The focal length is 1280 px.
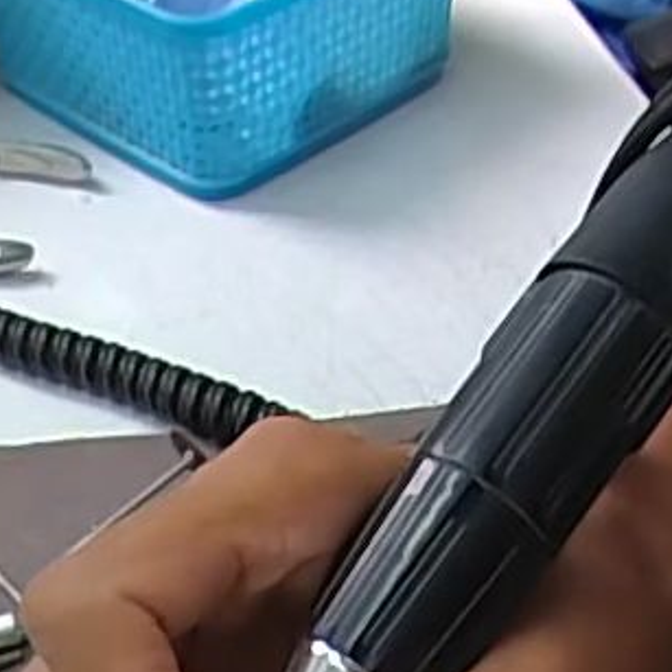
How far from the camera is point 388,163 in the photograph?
1.493ft

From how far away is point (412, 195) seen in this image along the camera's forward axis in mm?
437

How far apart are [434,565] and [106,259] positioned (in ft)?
0.81

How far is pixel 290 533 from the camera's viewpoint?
19.1cm

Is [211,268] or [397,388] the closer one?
[397,388]

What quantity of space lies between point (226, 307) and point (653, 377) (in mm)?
205

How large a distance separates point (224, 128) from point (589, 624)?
0.26m

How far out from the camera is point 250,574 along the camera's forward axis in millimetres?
190

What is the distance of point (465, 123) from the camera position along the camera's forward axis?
18.77 inches

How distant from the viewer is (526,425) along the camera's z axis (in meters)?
0.19

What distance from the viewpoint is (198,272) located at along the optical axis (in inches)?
15.71

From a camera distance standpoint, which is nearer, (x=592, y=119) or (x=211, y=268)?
(x=211, y=268)

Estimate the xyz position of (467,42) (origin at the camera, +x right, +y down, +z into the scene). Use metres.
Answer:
(0.050, -0.112, 0.514)

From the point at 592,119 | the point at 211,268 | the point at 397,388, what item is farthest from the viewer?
the point at 592,119

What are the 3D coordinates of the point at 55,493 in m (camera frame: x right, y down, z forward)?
(-0.072, 0.040, 0.324)

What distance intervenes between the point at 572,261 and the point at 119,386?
17.8 centimetres

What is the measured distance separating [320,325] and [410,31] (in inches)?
5.26

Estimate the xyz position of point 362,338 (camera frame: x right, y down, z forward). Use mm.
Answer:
(8, 1, 376)

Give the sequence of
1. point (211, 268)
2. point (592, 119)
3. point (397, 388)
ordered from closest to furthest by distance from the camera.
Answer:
point (397, 388)
point (211, 268)
point (592, 119)

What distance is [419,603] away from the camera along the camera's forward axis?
181 millimetres

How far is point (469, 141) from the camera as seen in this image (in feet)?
1.53

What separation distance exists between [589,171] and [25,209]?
189 millimetres
